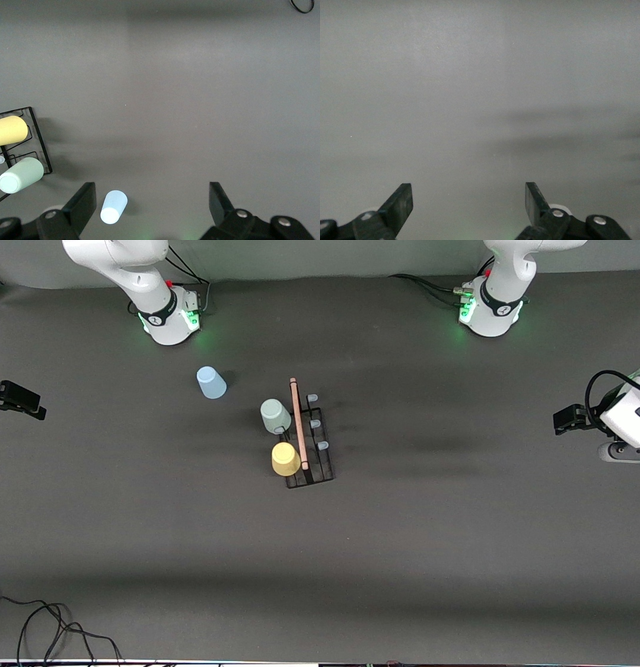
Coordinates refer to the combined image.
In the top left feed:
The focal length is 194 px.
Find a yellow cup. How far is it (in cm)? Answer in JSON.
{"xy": [12, 129], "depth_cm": 49.6}
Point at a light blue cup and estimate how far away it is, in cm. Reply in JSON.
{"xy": [114, 207], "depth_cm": 58.3}
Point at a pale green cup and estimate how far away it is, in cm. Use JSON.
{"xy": [22, 175], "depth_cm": 49.2}
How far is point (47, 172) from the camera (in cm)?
64.0
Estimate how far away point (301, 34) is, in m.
0.546
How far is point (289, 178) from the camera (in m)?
0.640
